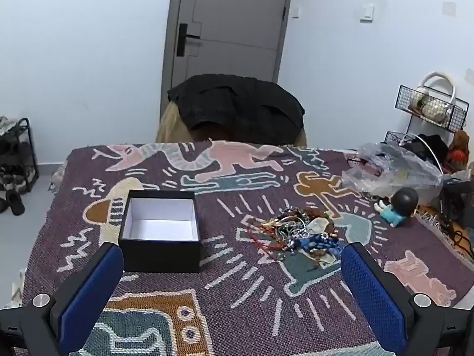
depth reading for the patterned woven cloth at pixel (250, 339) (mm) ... 250
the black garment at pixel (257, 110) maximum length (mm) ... 482
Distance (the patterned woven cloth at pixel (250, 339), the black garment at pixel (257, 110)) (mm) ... 744
